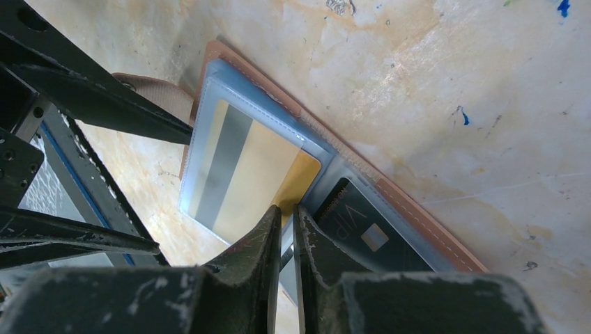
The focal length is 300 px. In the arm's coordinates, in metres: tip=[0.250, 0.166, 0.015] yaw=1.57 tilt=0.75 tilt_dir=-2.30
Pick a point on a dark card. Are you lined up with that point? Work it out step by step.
Dark card: at (348, 218)
Where the gripper would land if lowered straight down: (287, 210)
Error right in the picture ≈ 0.032 m
Error up in the picture ≈ 0.008 m, after correcting for the viewing angle (in raw pixels, the point is below the landing spot)
Picture right, in the arm's axes = (cos(yaw), sin(yaw)) = (cos(1.57), sin(1.57)) = (0.001, 1.000)
Picture up, in the arm's axes = (-sin(yaw), cos(yaw)) = (-1.000, 0.001)
Move = error right * picture right + error up * picture up = 0.032 * (0.001, 1.000) + 0.008 * (-1.000, 0.001) = (-0.008, 0.032) m
New position = tip + move = (0.250, 0.166) + (-0.008, 0.032) = (0.242, 0.198) m
Distance to move = sqrt((-0.008)^2 + 0.032^2) = 0.033 m
Lined up (within 0.02 m)? 0.033 >= 0.02, so no
